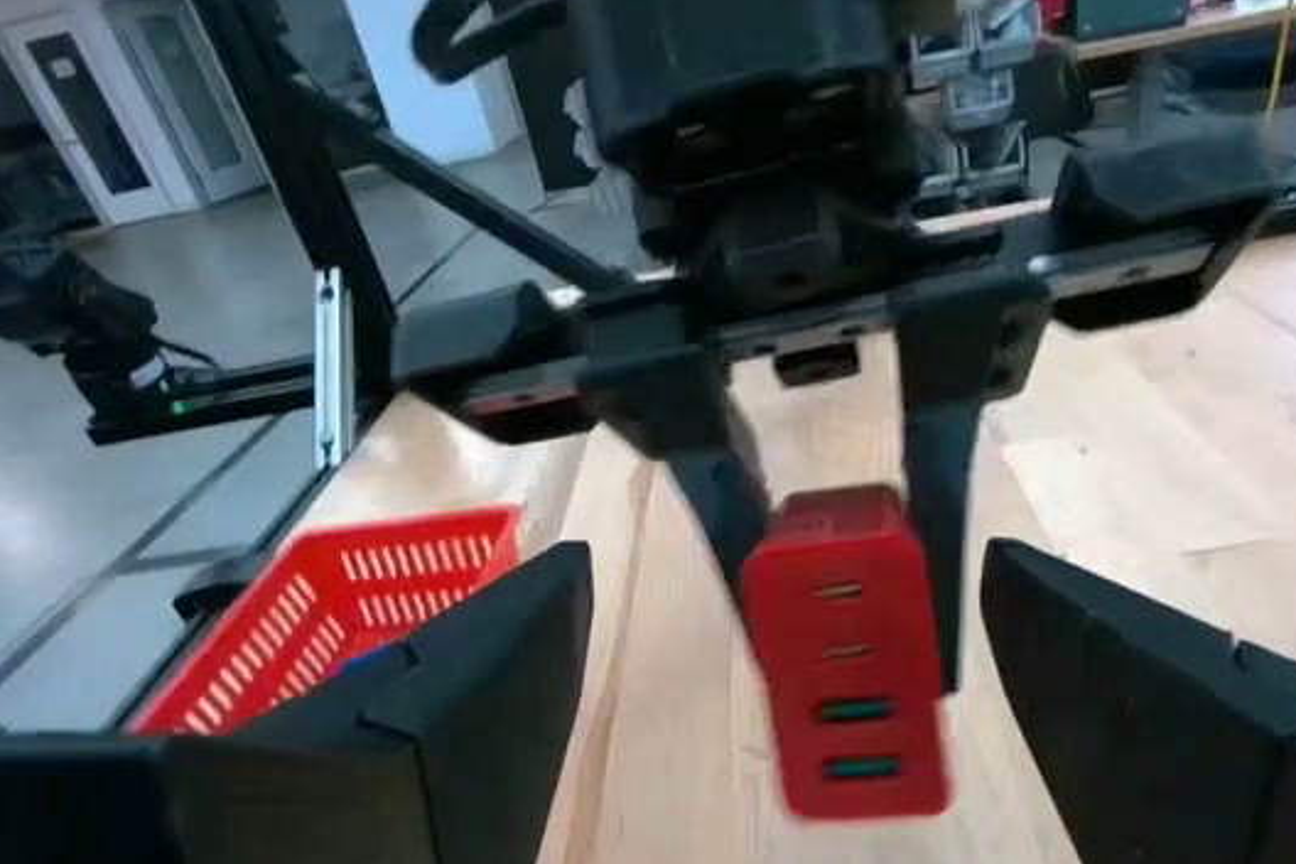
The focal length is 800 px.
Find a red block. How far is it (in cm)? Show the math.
Location: (850, 641)
Opposite edges: (822, 492), (863, 818)
Size in the image = sqrt((863 - 822)^2 + (818 - 492)^2) = 329 px
Physical size: about 5.3 cm
Depth = focal length * physical size / size in the image = 800 * 5.3 / 329 = 12.9 cm
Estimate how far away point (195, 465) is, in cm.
261.8
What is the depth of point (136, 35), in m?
4.52
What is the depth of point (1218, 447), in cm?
37.4
